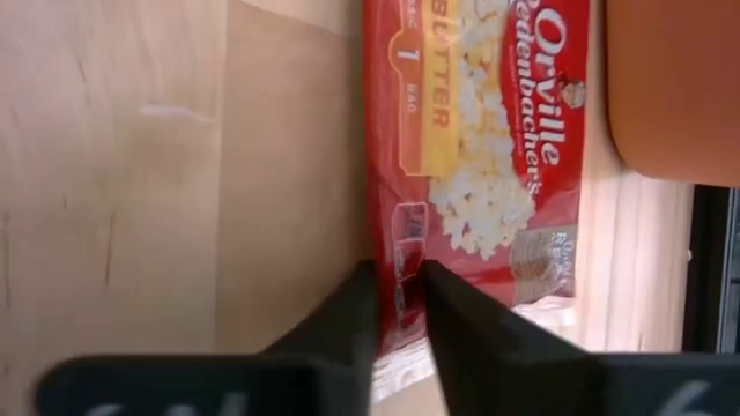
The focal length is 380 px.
From the lens, point (x=355, y=62) is about 9.9 centimetres away.
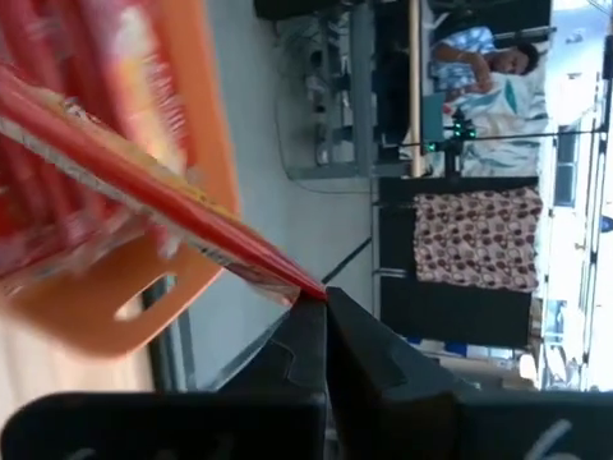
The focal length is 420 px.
From the lens, point (x=17, y=274) is about 23.3 centimetres away.
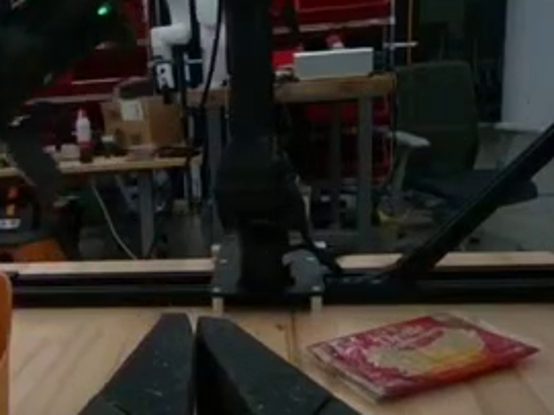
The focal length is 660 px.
From the lens, point (x=362, y=362) is about 57.7 centimetres away.
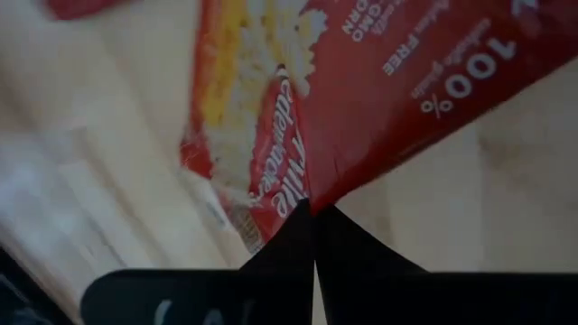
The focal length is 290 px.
From the lens, point (x=139, y=153) is about 23.2 centimetres away.
